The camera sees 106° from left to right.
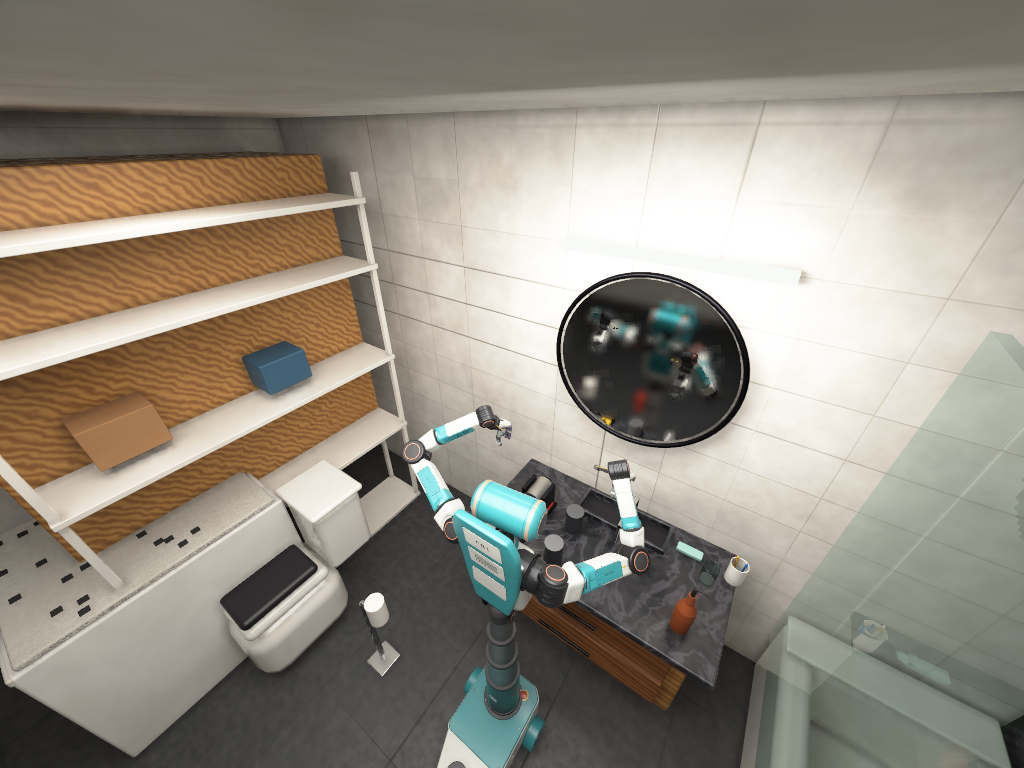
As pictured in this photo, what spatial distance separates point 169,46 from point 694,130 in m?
1.43

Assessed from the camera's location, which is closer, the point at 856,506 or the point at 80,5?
the point at 80,5

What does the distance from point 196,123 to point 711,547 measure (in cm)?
367.3

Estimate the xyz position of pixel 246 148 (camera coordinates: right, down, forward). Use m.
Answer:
(-1.693, -1.502, 2.471)

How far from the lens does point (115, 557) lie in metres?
1.83

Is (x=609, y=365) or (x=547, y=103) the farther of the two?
(x=609, y=365)

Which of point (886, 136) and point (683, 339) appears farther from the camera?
point (683, 339)

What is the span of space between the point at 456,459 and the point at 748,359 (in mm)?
2286

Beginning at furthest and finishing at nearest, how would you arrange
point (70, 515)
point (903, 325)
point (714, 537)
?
point (714, 537) > point (70, 515) > point (903, 325)

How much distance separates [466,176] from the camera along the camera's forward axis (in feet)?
6.30

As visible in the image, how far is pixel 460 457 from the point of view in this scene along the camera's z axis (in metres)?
3.13

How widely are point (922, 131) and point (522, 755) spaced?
2.89 metres

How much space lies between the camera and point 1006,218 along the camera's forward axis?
103.0 cm

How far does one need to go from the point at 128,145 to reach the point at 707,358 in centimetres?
309.0

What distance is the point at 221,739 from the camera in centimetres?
199.1

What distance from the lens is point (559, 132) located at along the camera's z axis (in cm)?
157.7

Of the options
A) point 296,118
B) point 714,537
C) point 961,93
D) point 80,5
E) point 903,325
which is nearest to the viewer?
point 80,5

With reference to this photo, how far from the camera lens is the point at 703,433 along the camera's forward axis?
1.81 m

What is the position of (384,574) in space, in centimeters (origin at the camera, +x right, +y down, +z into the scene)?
(-90.0, 134.5, 273.6)

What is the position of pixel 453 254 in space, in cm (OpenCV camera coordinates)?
(-33.2, -73.5, 219.8)

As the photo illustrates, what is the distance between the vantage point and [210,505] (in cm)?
208.4

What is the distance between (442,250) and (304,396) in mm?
1134

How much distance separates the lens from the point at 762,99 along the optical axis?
116.1cm
